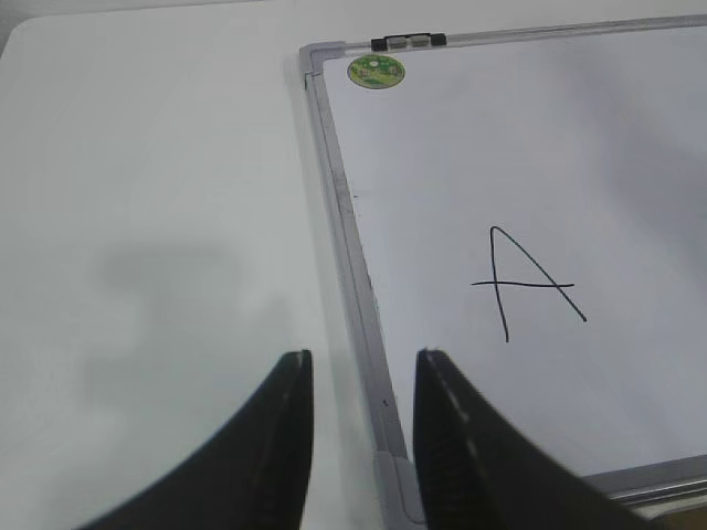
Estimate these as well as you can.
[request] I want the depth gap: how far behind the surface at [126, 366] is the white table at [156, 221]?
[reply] approximately 0.075 m
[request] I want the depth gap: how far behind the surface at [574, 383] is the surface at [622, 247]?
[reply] approximately 0.070 m
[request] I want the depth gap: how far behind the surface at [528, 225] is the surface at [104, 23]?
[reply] approximately 0.170 m
